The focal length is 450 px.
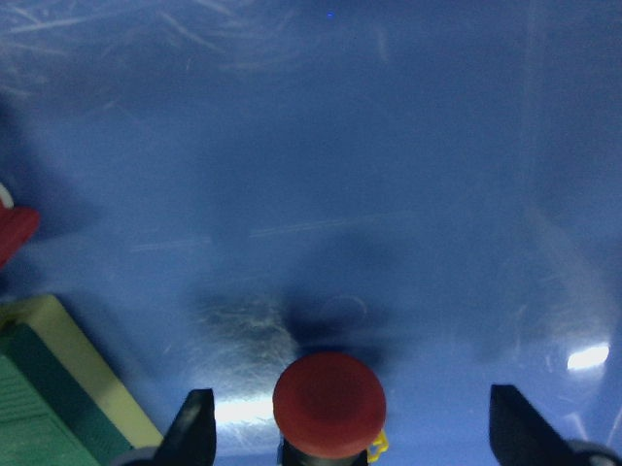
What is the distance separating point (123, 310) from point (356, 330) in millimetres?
83

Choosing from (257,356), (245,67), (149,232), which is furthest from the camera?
(257,356)

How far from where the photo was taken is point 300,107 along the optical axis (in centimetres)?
12.1

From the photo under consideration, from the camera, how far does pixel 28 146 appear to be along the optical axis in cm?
12.5

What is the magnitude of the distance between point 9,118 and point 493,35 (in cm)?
12.8

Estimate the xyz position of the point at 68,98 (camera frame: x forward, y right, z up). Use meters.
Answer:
(0.118, -0.065, 0.036)

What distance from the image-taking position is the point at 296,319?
162mm

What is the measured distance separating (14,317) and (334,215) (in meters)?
0.11

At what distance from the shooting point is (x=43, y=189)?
132 mm

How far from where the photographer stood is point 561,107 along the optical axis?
121 millimetres

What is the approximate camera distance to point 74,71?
115 millimetres

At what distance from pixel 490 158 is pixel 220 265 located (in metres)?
0.09

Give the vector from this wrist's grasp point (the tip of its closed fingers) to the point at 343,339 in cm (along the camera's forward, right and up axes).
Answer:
(0.7, -0.1, 1.9)

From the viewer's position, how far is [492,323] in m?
0.16

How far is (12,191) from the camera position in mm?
132

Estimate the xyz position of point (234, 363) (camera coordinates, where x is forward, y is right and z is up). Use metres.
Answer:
(0.174, -0.030, -0.050)

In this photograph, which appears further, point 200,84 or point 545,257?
point 545,257

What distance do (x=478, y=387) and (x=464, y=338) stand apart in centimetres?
3.0

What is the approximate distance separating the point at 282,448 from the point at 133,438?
5.9 cm

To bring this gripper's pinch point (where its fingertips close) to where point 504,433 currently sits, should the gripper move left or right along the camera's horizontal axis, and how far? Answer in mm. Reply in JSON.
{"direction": "right", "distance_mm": 44}

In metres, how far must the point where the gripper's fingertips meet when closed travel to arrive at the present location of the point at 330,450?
0.02

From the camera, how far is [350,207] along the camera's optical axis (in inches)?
5.40

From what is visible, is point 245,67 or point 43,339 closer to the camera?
point 245,67

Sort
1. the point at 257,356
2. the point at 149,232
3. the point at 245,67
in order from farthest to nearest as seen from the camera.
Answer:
the point at 257,356, the point at 149,232, the point at 245,67

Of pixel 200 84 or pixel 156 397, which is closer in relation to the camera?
pixel 200 84

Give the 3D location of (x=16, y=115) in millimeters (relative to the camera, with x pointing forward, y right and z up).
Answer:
(120, -80, 32)

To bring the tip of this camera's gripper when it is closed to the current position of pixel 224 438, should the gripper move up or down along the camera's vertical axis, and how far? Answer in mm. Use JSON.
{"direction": "down", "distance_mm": 33}
